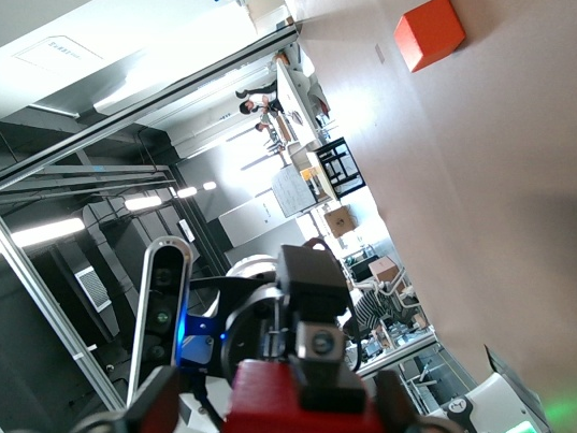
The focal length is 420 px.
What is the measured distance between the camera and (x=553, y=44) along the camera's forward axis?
30.9cm

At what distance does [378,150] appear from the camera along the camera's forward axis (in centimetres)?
101.8

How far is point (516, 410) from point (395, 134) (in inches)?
23.00

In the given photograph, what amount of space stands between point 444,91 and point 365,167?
2.447 feet

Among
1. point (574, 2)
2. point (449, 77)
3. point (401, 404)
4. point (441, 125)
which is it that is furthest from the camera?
point (441, 125)

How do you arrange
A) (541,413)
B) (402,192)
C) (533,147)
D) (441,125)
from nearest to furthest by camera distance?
(533,147) < (441,125) < (541,413) < (402,192)

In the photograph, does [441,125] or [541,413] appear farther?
[541,413]

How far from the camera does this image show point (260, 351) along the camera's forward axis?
0.250 meters

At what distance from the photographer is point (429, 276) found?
1100 millimetres

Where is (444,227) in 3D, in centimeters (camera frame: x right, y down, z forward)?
(29.6, 2.0, 77.5)

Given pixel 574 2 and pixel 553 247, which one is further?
pixel 553 247

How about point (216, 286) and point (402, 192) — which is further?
point (402, 192)

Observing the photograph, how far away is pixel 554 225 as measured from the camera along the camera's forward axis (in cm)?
40.9

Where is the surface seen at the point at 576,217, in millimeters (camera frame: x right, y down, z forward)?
(267, 1, 371)

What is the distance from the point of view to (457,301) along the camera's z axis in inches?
36.84

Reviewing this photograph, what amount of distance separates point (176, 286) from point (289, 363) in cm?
13.4

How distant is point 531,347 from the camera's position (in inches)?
24.15

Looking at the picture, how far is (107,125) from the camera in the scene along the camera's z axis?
53.45 inches

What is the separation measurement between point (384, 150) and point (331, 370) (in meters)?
0.883

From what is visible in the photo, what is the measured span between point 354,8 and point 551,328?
590 millimetres

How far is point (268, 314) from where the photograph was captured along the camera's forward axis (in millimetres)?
252

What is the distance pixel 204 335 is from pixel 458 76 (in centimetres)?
39.8

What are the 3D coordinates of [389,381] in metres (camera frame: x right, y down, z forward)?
(0.034, 0.056, 0.136)
